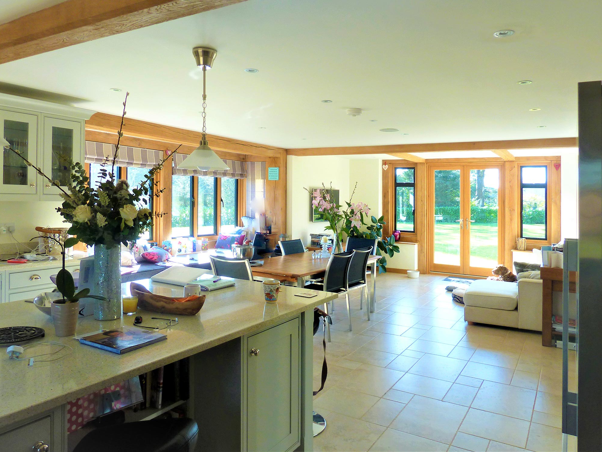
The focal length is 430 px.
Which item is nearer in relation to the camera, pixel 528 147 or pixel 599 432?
pixel 599 432

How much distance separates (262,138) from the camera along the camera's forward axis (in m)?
6.15

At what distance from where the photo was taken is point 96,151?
555 centimetres

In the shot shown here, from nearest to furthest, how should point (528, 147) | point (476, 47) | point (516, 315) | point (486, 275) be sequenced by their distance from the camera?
point (476, 47) → point (516, 315) → point (528, 147) → point (486, 275)

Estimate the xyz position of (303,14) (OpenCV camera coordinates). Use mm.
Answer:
(13, -1026, 2094)

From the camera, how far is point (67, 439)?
129 centimetres

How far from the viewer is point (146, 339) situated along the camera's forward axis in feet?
5.26

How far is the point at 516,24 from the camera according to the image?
2170 mm

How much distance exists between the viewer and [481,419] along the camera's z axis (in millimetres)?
2828

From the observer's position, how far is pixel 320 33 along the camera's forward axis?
2.32 meters

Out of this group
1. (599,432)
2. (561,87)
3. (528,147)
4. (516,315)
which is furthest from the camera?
(528,147)

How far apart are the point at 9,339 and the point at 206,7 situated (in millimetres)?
1460

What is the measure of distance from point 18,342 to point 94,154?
4481 millimetres

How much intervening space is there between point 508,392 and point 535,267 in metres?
2.63

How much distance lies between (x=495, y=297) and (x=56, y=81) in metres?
4.86

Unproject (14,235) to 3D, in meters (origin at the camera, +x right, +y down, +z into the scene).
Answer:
(-2.75, 0.09, 4.13)

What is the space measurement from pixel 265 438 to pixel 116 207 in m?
1.25

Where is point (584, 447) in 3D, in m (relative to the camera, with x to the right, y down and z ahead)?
(0.64, 0.50, 0.97)

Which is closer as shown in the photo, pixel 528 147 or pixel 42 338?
pixel 42 338

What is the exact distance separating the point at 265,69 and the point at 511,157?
20.3 feet

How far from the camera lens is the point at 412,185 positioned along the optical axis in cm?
879

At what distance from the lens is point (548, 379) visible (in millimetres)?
3485

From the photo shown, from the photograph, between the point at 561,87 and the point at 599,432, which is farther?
the point at 561,87
